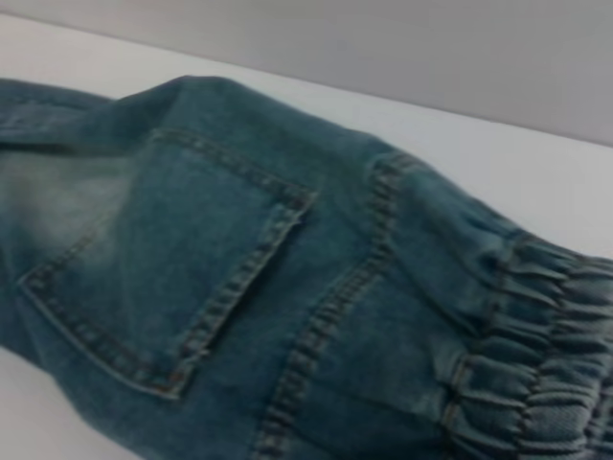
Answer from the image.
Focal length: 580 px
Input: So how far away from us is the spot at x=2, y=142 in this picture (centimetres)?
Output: 39.1 cm.
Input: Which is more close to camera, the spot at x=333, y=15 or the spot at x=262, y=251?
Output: The spot at x=262, y=251.
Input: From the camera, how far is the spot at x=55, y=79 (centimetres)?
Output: 44.7 cm.
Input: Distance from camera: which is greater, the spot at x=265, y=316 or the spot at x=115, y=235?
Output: The spot at x=115, y=235.
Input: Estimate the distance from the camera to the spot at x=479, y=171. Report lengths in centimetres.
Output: 32.4 cm.
